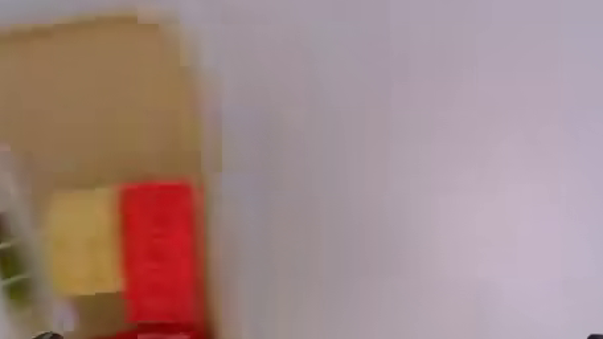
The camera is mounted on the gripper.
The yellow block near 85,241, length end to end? Roughly 0.048 metres at its longest.
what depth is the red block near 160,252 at Somewhere near 0.233 metres.
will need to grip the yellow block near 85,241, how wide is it It measures about 0.033 metres.
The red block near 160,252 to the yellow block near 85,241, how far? 0.033 metres or so.
